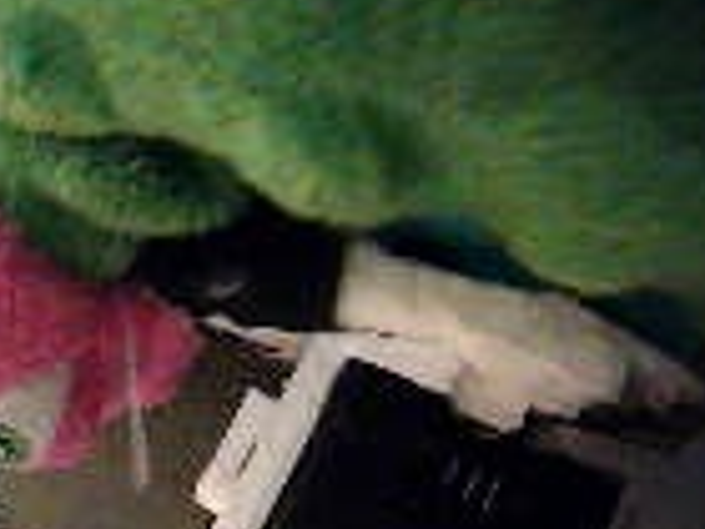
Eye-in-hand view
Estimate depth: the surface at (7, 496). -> 0.11 metres
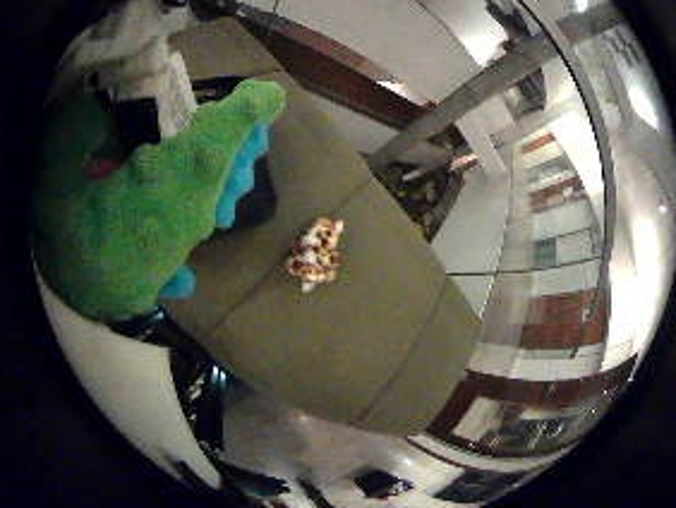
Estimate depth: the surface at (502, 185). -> 3.00 metres
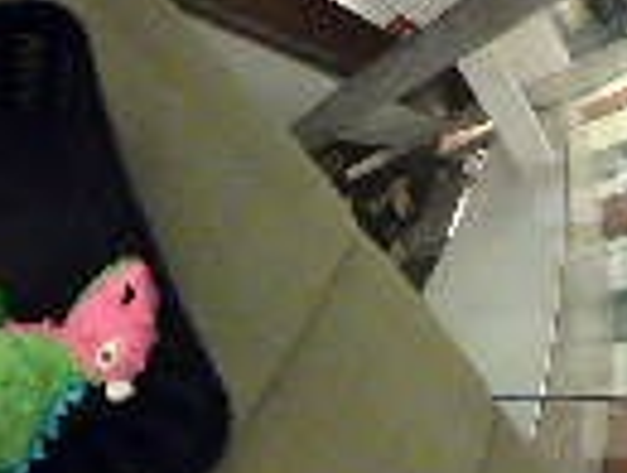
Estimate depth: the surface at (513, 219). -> 3.94 metres
